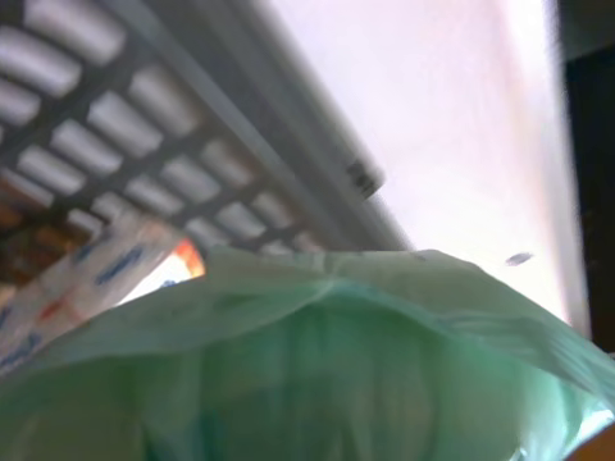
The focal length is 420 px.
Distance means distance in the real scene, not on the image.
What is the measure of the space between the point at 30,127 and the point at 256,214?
10.1 centimetres

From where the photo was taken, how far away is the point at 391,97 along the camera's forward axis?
25.1 cm

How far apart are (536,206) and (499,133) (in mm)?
91

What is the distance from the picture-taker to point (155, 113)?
168 mm

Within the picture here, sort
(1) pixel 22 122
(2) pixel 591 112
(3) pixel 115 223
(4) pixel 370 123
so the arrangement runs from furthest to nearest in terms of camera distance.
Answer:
(2) pixel 591 112 > (4) pixel 370 123 > (3) pixel 115 223 > (1) pixel 22 122

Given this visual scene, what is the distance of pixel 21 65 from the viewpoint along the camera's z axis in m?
0.152

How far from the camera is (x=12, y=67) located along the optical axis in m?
0.152

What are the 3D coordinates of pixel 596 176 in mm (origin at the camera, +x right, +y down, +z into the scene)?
(530, -100, 723)

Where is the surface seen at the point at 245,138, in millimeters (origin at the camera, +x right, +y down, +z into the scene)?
(-26, -39, 178)

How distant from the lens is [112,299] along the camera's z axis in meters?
0.182

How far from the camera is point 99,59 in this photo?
0.149m

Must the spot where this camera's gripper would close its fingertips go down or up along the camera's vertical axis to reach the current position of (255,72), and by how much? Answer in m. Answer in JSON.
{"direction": "up", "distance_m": 0.094}

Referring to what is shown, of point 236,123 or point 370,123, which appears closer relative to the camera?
point 236,123

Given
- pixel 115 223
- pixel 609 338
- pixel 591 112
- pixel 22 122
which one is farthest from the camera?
pixel 591 112

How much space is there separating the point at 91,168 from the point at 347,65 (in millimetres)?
143

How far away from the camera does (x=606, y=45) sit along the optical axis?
2.832 feet

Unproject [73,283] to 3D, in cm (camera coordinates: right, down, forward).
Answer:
(-10.5, 2.4, 19.4)

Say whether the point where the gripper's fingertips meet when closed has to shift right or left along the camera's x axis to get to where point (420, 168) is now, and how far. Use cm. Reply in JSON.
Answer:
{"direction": "right", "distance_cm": 7.6}

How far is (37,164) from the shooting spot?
189mm

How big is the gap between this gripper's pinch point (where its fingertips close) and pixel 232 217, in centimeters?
13.6

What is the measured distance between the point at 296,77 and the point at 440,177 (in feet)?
0.544

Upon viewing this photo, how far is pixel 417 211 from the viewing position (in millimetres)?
330

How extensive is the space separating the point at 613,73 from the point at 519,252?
732 mm

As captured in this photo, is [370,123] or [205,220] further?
[370,123]

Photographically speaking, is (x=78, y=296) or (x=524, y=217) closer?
(x=78, y=296)

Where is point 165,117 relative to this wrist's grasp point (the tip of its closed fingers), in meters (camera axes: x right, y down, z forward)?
(-0.062, -0.079, 0.074)

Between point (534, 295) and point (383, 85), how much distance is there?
31.0 cm
